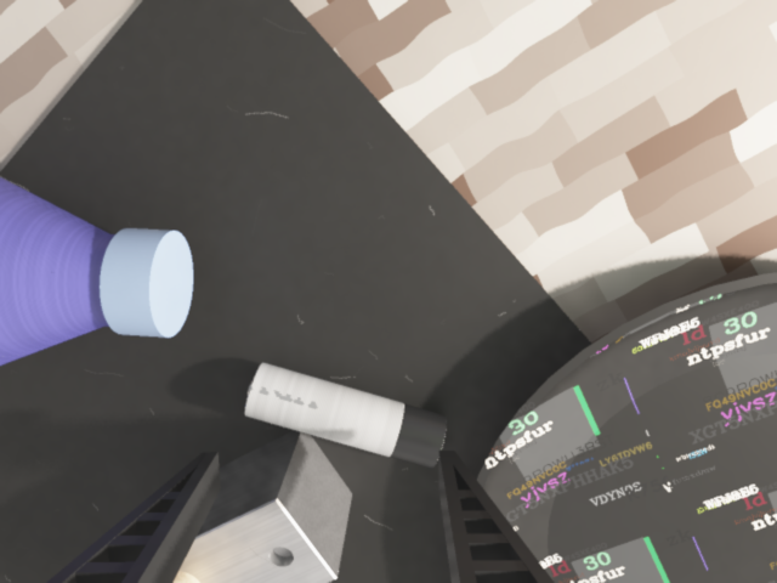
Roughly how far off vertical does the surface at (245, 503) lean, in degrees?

0 degrees

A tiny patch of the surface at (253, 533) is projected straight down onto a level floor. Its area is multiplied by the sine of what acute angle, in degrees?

90 degrees

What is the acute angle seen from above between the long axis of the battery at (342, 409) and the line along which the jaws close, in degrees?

17 degrees

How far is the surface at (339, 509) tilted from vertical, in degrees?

0 degrees

